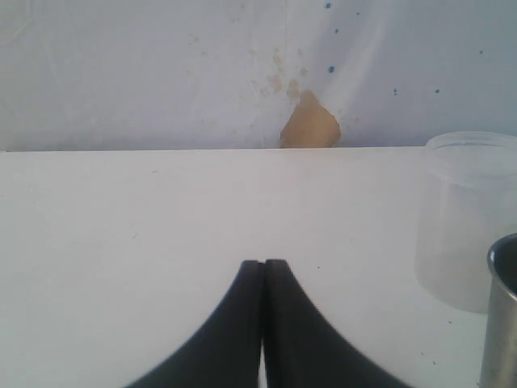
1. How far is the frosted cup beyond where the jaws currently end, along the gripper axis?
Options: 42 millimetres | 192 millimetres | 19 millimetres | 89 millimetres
192 millimetres
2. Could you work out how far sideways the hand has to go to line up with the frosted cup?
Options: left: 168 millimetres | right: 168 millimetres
right: 168 millimetres
